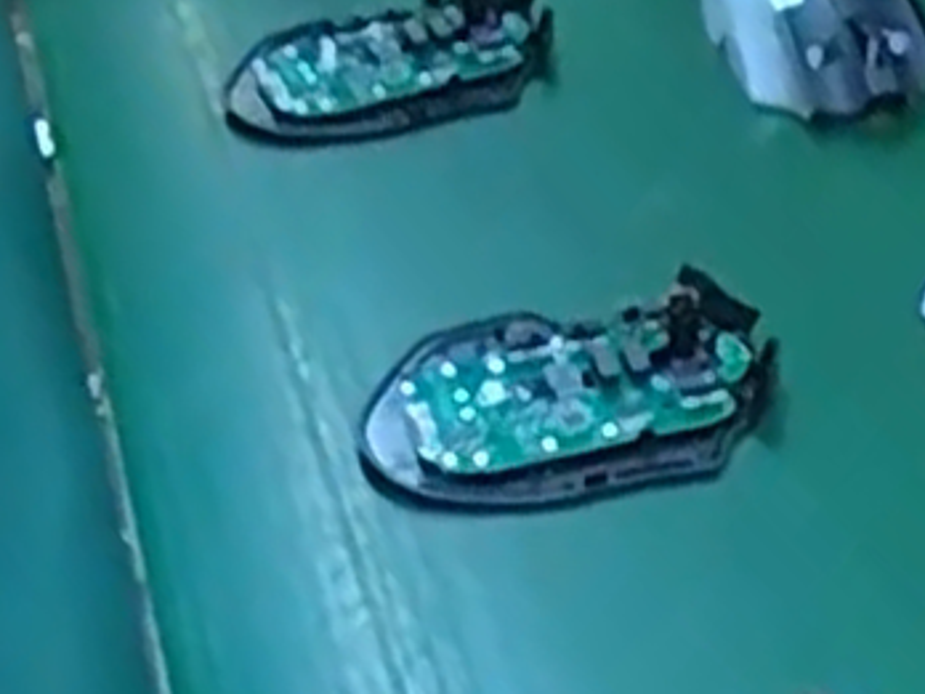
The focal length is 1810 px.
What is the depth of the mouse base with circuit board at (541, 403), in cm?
51.0
